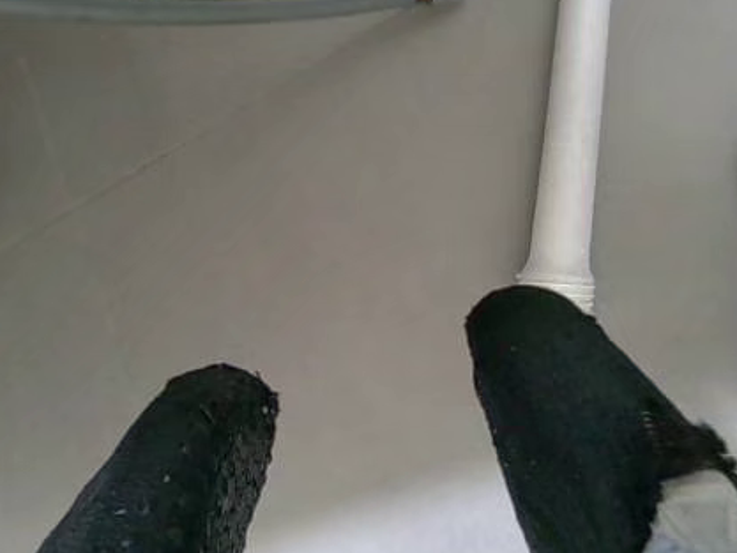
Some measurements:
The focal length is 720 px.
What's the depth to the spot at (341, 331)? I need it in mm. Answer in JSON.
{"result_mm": 599}

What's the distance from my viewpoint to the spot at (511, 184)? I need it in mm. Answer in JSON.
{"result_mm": 556}

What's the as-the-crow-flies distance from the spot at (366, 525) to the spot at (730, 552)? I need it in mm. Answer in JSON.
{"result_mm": 553}

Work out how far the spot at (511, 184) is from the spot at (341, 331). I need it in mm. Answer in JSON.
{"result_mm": 179}

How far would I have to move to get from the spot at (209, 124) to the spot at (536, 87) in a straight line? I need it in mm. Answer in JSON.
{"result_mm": 291}

